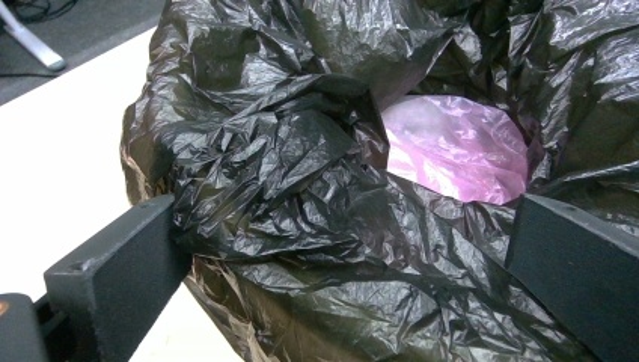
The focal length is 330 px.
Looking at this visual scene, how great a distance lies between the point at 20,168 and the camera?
1.060ft

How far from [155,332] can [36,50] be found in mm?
1732

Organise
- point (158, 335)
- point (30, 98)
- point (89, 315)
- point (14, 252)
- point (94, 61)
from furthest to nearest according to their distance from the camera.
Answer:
point (94, 61)
point (30, 98)
point (14, 252)
point (158, 335)
point (89, 315)

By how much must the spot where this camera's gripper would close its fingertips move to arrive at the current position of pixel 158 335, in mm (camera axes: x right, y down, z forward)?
(-131, 109, 133)

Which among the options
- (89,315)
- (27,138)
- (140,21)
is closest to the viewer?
(89,315)

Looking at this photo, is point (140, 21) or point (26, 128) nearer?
point (26, 128)

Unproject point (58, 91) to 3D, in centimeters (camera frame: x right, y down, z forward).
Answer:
(-30.8, -10.6, 38.2)

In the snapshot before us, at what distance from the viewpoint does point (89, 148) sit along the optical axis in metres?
0.338

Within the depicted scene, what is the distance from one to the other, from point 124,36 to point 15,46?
45.3cm

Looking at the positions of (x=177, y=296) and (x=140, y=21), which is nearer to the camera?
(x=177, y=296)

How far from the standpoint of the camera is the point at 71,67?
140.4 centimetres

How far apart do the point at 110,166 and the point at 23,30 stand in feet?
5.649

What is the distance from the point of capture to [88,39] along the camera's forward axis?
4.946ft

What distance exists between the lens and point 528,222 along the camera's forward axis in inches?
3.21

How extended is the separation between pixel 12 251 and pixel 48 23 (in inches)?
72.79

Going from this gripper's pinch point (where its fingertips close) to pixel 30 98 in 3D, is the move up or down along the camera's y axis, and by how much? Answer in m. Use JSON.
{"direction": "up", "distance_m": 0.102}

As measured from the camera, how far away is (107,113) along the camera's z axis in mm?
366

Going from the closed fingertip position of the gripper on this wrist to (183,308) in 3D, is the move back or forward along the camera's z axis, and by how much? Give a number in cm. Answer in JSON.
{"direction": "forward", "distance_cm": 14.3}

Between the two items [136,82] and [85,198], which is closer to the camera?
[85,198]

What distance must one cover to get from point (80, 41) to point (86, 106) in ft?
4.981

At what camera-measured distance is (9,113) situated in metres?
0.361

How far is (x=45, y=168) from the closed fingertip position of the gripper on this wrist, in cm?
35.3

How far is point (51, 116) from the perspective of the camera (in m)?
0.360

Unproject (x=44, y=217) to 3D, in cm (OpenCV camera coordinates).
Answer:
(-25.1, 3.3, 29.5)

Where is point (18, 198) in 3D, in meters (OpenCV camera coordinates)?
(-0.283, 0.016, 0.306)

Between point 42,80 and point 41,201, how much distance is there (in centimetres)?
143.7

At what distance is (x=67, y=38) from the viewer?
1509 millimetres
